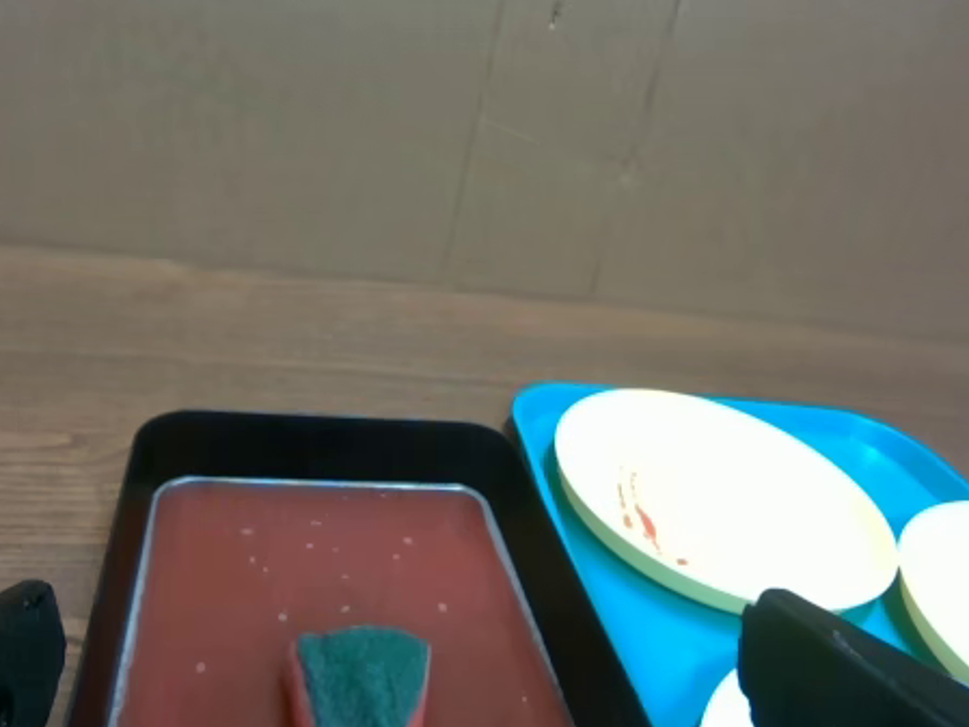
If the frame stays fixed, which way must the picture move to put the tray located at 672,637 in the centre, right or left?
left
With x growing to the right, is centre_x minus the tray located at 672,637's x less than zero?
yes
